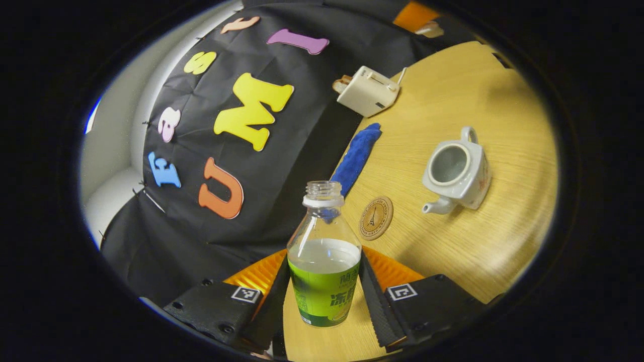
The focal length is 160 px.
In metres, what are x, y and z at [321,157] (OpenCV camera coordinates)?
(-0.002, -0.115, 0.623)

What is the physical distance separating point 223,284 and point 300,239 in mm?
69

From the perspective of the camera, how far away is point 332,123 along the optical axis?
588mm

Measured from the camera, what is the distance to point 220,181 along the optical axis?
635 mm

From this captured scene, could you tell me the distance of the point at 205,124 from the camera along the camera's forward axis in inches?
21.13

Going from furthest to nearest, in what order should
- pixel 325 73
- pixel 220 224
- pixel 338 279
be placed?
1. pixel 220 224
2. pixel 325 73
3. pixel 338 279

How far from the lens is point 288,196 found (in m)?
0.660

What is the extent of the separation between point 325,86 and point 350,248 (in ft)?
2.174

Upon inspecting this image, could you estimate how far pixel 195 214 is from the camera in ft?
2.186

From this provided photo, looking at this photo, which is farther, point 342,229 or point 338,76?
point 338,76

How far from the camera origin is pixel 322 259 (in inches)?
3.93

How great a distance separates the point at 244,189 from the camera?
2.110 ft

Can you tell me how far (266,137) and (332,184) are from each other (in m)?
0.555

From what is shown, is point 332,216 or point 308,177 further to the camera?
point 308,177

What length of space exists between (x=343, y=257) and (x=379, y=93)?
477 millimetres

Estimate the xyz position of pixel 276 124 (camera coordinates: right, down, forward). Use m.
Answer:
(-0.176, -0.262, 0.569)

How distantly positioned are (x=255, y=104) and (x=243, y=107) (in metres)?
0.056

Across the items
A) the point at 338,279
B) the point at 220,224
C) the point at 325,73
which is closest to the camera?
the point at 338,279

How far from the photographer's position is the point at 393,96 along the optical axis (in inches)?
14.83

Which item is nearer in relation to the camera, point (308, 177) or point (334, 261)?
point (334, 261)

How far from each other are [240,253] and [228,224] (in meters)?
0.211

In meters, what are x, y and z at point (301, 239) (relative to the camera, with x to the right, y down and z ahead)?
(-0.015, 0.047, 0.111)

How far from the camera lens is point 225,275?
589 millimetres
